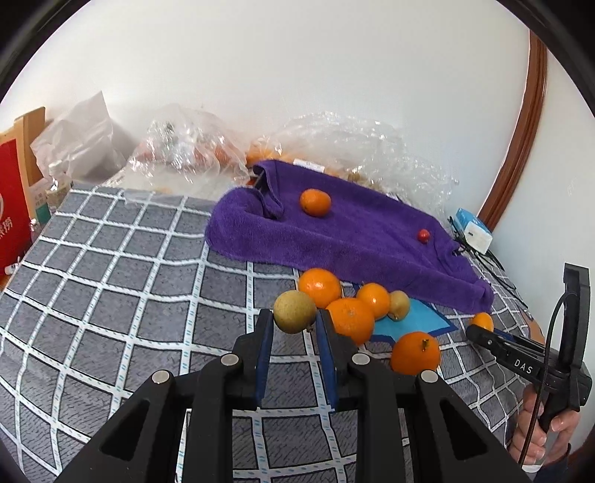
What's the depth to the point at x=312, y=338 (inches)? 6.4
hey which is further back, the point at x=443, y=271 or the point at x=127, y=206 point at x=443, y=271
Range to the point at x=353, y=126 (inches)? 14.6
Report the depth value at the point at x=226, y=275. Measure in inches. 7.3
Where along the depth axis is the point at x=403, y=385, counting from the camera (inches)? 2.5
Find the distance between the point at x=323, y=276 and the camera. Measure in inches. 7.1
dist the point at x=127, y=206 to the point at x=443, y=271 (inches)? 16.8
